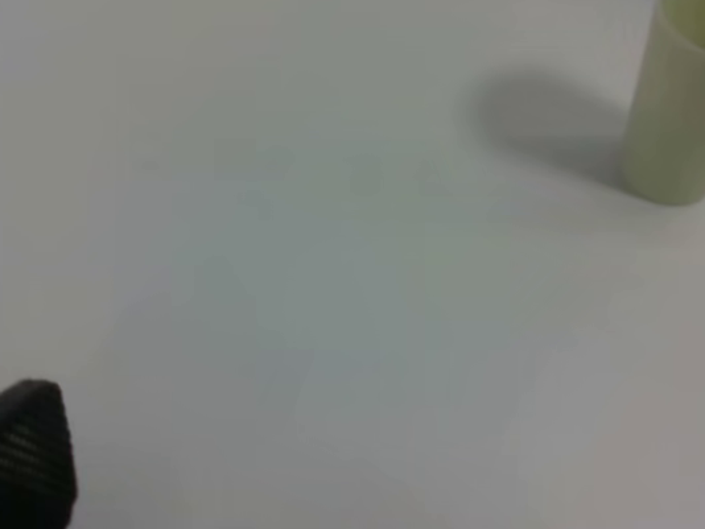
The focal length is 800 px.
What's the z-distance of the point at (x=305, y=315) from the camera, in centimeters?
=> 37.3 centimeters.
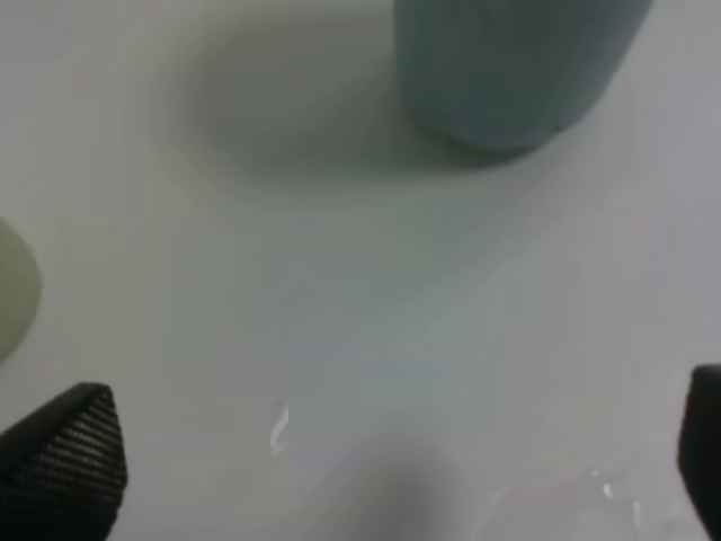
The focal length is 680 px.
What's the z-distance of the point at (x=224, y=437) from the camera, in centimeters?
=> 15.5 centimeters.
